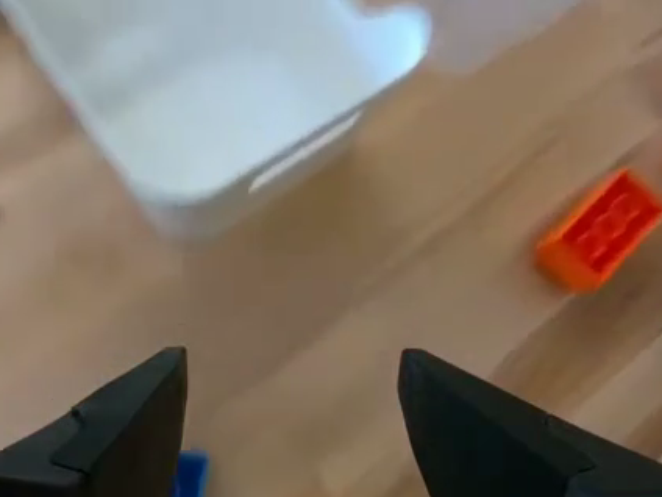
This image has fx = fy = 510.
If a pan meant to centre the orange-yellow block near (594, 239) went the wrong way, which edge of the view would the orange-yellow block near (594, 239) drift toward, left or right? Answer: right
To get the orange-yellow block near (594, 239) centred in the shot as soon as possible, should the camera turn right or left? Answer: right
